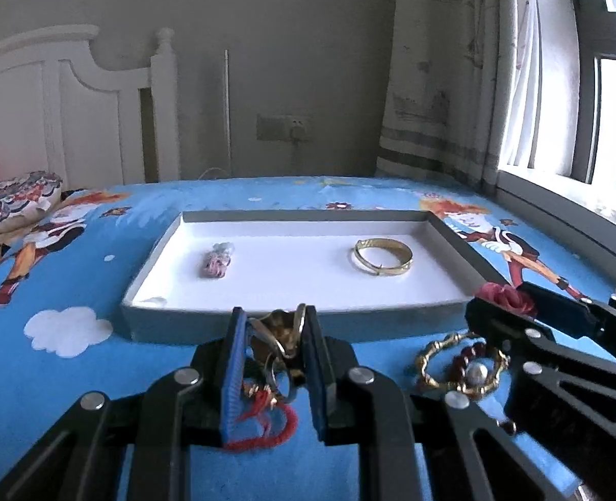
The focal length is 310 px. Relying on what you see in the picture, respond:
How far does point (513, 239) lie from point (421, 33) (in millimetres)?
616

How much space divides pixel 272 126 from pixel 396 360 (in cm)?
93.3

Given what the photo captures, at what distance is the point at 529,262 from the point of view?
12.97 inches

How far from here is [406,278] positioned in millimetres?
284

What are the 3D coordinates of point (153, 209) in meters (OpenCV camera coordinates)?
(-0.221, -0.059, 0.411)

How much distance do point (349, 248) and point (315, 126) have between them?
2.582 feet

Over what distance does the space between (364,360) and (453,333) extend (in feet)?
0.236

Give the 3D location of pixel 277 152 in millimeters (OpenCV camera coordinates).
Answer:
(-98, -329, 1018)

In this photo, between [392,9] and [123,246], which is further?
[392,9]

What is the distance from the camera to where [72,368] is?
0.157m

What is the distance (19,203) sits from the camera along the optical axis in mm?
516

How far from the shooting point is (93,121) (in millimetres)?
808

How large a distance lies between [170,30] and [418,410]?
1.084 m

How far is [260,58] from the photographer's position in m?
0.867

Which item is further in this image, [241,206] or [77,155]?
[77,155]

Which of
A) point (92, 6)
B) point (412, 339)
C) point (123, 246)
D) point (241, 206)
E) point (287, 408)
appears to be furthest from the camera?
point (92, 6)

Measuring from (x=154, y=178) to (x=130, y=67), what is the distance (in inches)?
15.75

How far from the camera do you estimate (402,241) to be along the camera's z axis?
35.2 centimetres

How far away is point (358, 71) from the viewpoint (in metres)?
0.936

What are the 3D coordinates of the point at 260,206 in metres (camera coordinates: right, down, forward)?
(-0.067, -0.063, 0.447)

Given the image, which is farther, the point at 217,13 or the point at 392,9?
the point at 392,9

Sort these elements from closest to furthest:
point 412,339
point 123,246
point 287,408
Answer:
1. point 287,408
2. point 412,339
3. point 123,246

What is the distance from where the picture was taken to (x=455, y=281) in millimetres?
283
